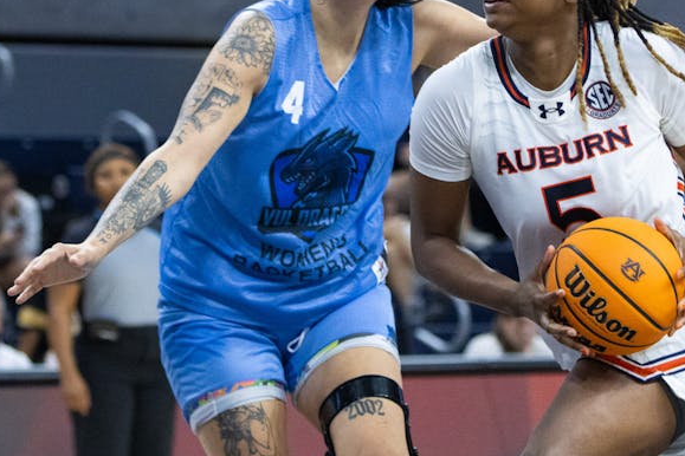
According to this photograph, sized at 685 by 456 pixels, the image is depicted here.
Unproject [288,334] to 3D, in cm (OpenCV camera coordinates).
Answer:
(-14, 28, 448)

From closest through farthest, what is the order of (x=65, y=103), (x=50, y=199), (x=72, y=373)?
(x=72, y=373) < (x=50, y=199) < (x=65, y=103)

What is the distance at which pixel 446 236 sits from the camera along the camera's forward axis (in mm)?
4354

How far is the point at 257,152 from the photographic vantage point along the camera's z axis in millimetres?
4330

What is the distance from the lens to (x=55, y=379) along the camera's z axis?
7.76m

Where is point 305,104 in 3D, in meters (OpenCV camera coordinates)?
(-0.09, -0.31, 4.34)

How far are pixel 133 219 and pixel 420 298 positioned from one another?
7404mm

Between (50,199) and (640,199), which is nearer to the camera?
(640,199)

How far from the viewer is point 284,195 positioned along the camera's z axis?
4.38m

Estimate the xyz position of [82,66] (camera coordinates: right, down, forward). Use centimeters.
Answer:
(-218, -135, 1439)

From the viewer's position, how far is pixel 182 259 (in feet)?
14.8

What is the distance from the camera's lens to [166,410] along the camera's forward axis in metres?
7.18

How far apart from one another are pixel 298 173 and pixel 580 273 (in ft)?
2.78

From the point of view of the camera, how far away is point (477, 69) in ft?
13.8

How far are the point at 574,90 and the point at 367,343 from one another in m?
0.86

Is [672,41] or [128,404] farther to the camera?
[128,404]

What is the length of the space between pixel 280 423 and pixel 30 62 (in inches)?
407

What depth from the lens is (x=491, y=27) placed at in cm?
414

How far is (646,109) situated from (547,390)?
4349mm

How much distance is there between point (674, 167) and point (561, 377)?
4.16 m

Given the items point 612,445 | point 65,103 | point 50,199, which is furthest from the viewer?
point 65,103

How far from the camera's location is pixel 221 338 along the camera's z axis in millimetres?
4414
